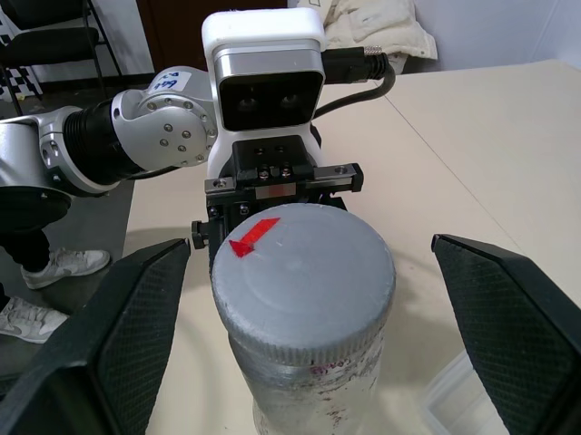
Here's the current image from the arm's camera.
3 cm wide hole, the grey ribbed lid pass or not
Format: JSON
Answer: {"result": false}
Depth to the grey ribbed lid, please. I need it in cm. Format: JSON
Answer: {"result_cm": 7.9}
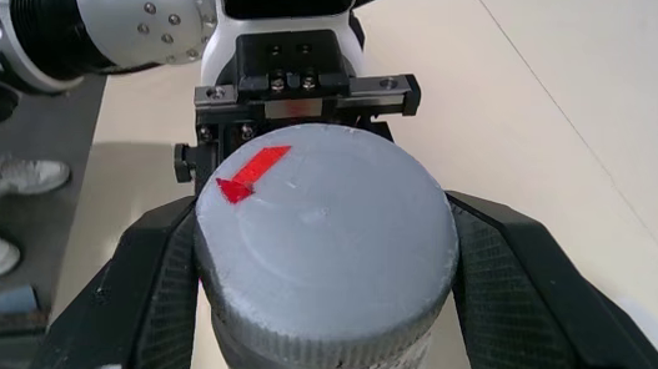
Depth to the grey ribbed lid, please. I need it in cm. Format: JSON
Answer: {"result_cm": 8.0}
